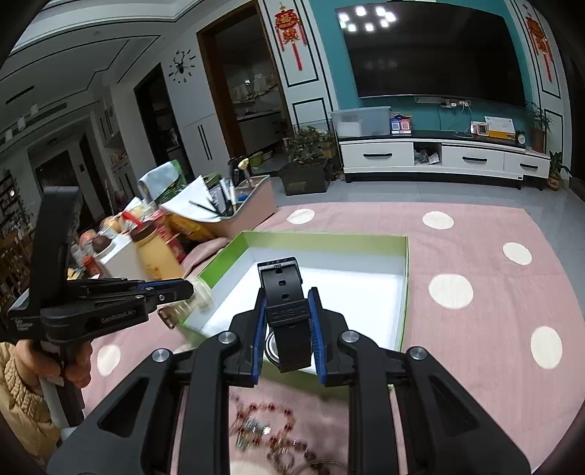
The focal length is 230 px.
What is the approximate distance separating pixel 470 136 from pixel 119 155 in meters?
5.014

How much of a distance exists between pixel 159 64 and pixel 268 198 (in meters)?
3.335

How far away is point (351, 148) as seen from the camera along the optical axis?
165.2 cm

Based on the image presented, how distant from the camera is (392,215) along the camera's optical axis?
457mm

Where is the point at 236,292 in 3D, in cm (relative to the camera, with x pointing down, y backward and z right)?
(9.3, -36.7, -9.0)

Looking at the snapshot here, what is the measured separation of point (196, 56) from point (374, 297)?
119.80 inches

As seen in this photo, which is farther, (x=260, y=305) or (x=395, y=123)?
(x=395, y=123)

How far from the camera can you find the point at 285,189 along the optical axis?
190.3 centimetres

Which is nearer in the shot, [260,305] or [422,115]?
[260,305]

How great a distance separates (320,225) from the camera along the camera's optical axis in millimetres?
495

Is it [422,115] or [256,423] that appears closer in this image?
[256,423]

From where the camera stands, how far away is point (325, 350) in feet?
0.233

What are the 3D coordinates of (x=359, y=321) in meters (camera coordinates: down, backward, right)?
(0.108, -0.264, 0.090)

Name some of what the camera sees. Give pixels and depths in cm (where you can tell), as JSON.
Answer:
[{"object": "pale bracelet", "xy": [201, 292]}, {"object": "black watch", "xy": [283, 314], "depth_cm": 10.3}]

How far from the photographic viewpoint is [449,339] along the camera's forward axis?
0.198m

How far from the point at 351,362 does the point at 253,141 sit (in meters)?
3.435

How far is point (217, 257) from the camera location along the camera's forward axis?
13.45 inches

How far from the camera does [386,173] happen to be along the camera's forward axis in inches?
65.59
